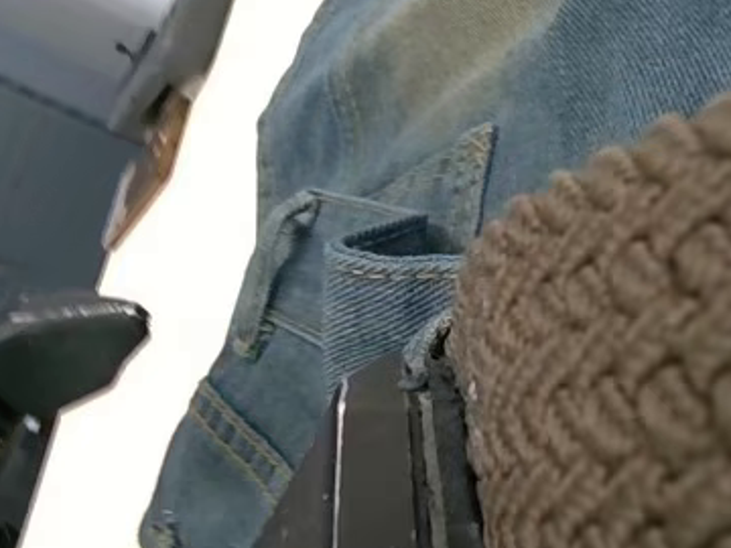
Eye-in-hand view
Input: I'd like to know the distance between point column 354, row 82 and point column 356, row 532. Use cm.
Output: Roughly 24.9 centimetres.
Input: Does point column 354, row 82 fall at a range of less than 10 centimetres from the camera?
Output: No.
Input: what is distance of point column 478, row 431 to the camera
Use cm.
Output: Roughly 6.5 centimetres.
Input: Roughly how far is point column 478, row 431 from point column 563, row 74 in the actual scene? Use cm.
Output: Roughly 12.9 centimetres.
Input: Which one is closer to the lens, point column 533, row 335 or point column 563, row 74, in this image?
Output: Point column 533, row 335.
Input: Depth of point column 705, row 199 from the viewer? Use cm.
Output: Roughly 6.1 centimetres.
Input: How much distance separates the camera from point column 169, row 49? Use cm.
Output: Roughly 76.8 centimetres.
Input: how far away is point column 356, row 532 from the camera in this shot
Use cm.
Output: Roughly 6.1 centimetres.
